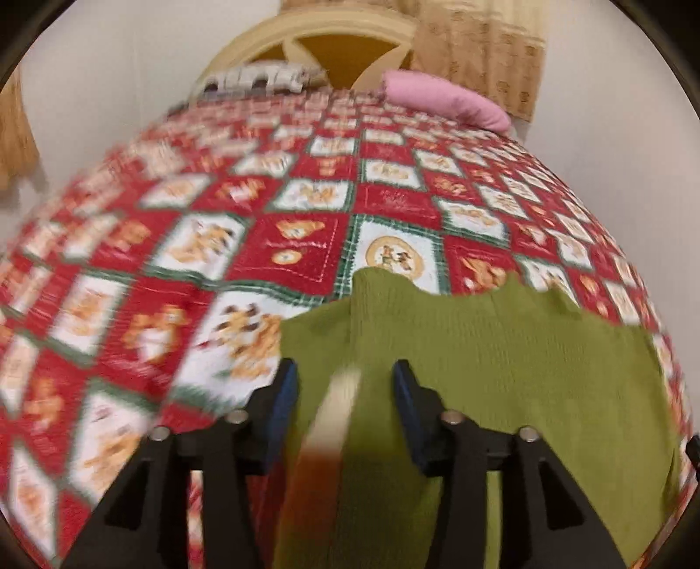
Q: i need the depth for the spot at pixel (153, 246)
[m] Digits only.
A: 0.200
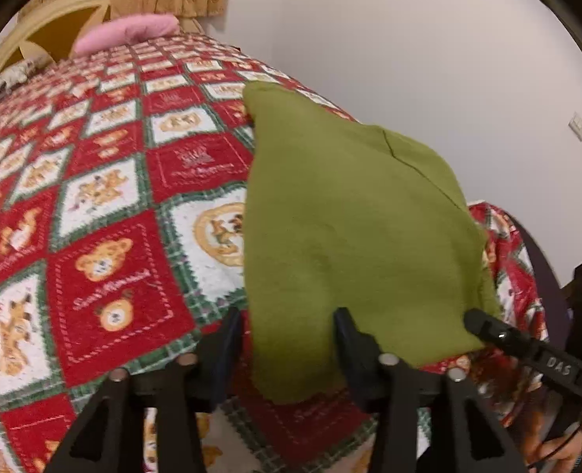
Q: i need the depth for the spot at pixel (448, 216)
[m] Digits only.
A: 0.160
